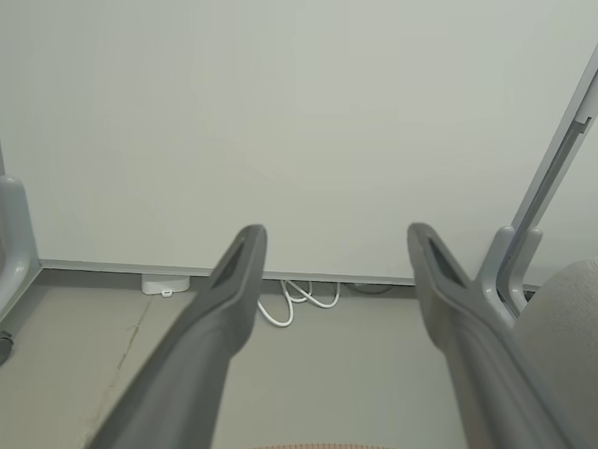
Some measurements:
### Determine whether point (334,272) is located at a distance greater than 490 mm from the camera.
yes

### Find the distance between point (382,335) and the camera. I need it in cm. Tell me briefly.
Along the camera's viewing axis, point (382,335) is 82 cm out.

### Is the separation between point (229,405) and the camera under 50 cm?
no

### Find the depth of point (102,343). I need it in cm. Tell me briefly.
The z-distance from the camera to point (102,343) is 72 cm.

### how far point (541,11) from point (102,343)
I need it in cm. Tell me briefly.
The real-world distance between point (541,11) and point (102,343) is approximately 95 cm.

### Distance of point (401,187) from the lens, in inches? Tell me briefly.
The estimated depth of point (401,187) from the camera is 29 in.

